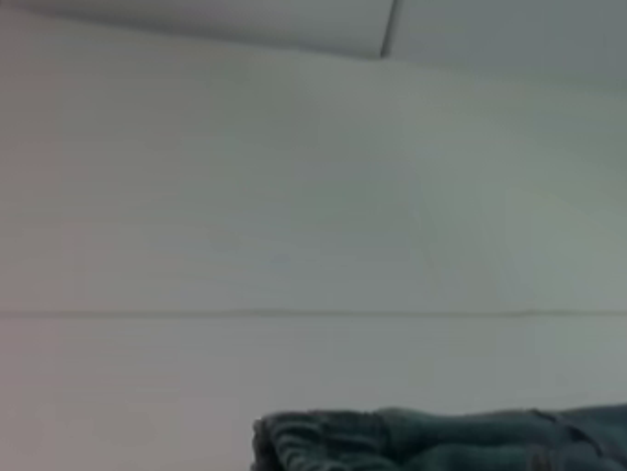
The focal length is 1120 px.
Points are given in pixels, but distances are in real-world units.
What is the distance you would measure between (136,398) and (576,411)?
171 millimetres

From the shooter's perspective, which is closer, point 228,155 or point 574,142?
point 228,155

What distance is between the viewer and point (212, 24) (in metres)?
1.10

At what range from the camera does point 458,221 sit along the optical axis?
730 millimetres

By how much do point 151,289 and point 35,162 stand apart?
0.17 m

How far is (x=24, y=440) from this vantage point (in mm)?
406

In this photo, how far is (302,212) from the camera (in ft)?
2.25

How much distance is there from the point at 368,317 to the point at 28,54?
45.7cm

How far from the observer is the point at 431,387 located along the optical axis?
502 millimetres

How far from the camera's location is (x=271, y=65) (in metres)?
1.05

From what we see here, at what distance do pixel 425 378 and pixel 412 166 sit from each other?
0.34m

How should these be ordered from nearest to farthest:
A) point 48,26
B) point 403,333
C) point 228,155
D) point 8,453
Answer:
point 8,453 < point 403,333 < point 228,155 < point 48,26

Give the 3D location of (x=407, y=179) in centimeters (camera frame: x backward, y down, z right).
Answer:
(-79.5, -4.0, 6.7)

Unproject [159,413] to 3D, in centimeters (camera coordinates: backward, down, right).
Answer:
(-43.9, 6.7, -5.8)

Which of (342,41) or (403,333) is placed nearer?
(403,333)

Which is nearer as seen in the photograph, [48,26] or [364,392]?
[364,392]

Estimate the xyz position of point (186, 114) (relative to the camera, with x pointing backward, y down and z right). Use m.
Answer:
(-0.833, -0.089, -0.094)

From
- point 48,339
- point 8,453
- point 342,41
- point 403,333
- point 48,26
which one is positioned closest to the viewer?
point 8,453

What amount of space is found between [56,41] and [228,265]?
44.4 cm

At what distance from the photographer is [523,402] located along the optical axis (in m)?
0.51

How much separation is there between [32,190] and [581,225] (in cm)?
37.8

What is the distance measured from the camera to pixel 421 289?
60.7 cm

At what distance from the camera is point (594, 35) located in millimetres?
1299
